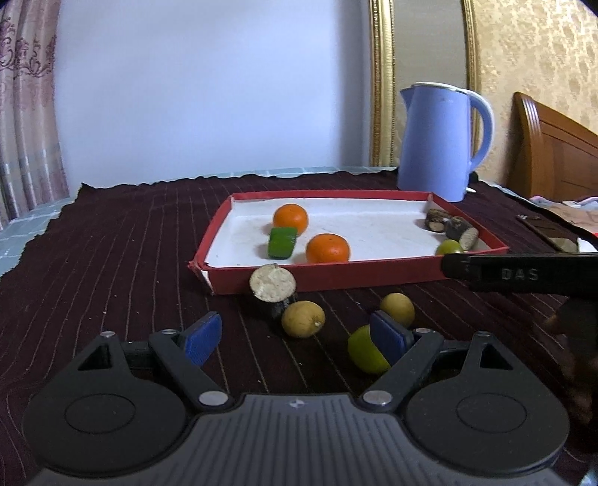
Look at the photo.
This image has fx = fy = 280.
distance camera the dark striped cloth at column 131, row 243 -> 33.6cm
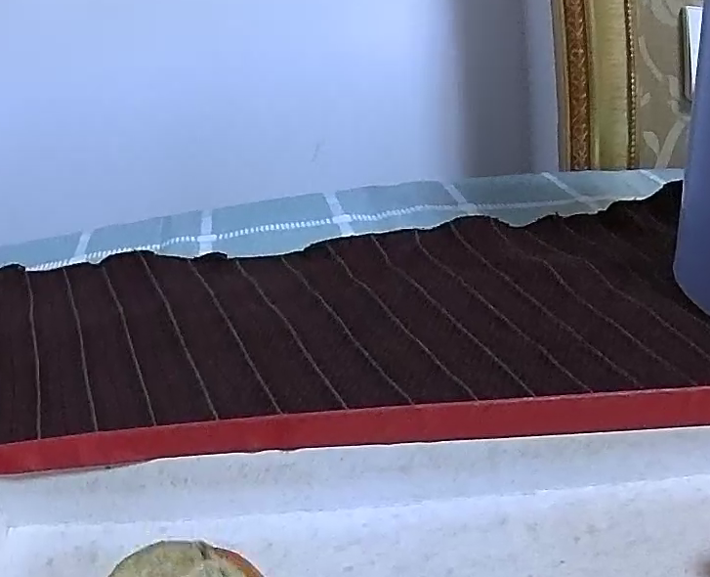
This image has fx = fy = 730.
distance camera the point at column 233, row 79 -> 73.7cm
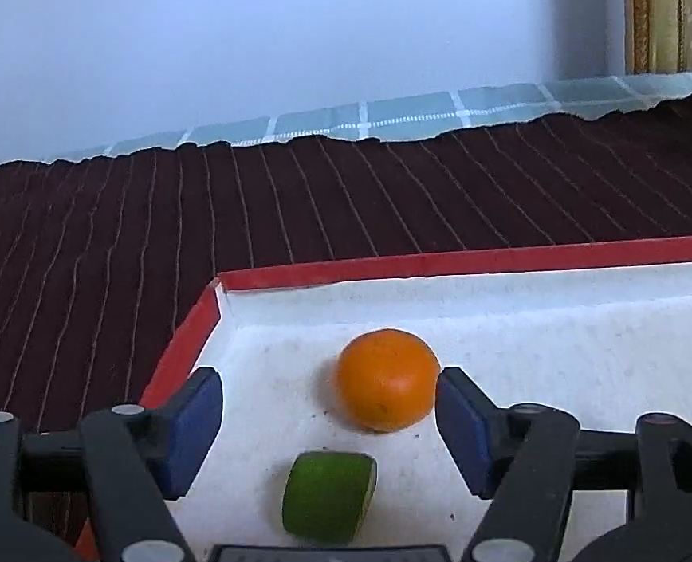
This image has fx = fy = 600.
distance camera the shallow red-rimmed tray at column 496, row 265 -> 28.0cm
